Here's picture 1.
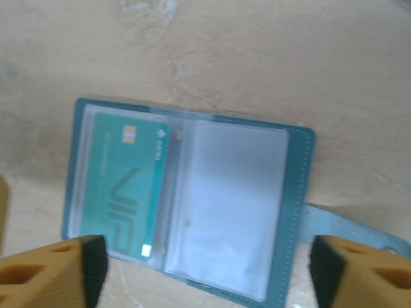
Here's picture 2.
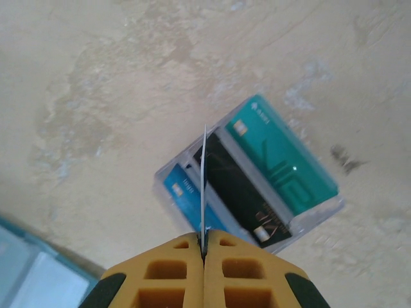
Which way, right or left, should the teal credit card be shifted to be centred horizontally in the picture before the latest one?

right

